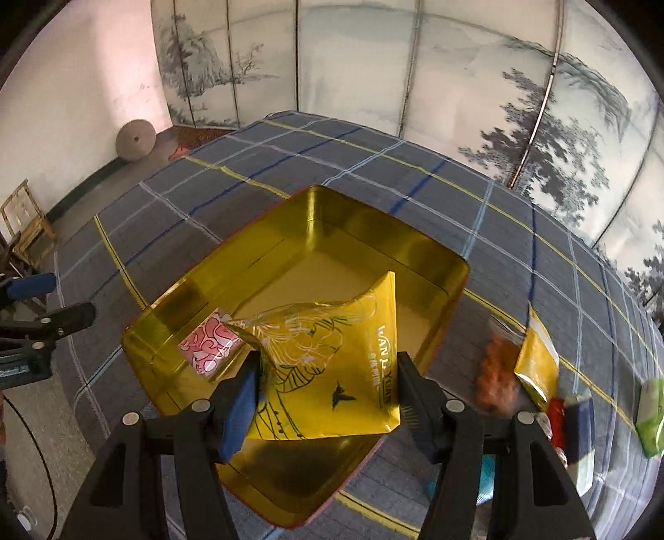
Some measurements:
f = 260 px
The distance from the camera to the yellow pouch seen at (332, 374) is 9.2 centimeters.
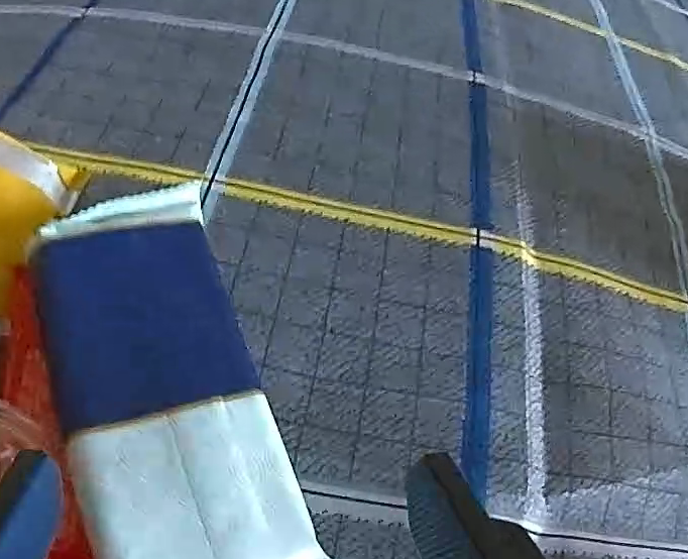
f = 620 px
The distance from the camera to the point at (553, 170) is 26.8 centimeters.
